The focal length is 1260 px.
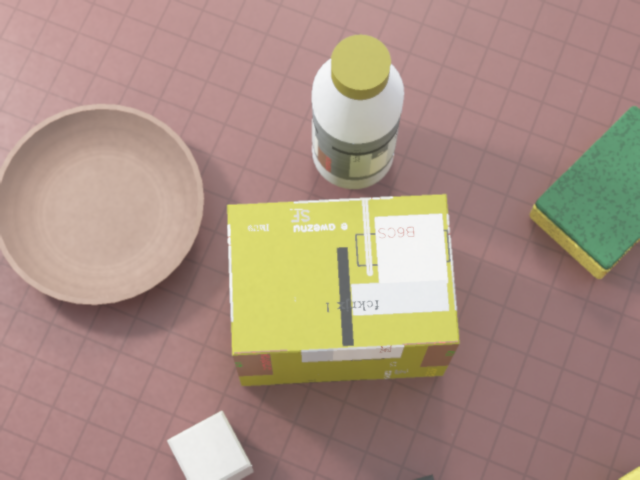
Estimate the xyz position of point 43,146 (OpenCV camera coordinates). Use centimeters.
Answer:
(-15.9, -5.4, 72.5)

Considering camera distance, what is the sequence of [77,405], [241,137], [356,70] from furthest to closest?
1. [241,137]
2. [77,405]
3. [356,70]

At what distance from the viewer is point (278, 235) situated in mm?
637

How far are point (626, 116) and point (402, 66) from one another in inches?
5.33

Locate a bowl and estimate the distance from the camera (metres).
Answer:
(98, 204), 0.725 metres

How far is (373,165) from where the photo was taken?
2.304ft

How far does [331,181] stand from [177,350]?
13.2 centimetres

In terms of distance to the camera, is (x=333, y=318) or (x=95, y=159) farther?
(x=95, y=159)

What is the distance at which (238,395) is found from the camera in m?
0.70

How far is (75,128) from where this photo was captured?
72.9cm

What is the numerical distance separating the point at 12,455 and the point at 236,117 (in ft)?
0.76

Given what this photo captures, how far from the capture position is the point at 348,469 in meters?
0.69

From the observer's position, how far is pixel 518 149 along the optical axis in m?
0.74

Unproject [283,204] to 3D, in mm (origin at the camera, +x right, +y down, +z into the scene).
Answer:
(-19, -18, 642)

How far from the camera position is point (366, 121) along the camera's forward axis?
0.65 metres

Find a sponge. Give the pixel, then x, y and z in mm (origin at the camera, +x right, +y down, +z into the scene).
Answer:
(597,199), at (156, -23, 705)

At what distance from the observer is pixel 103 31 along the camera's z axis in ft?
2.50

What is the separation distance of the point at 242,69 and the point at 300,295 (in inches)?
7.32
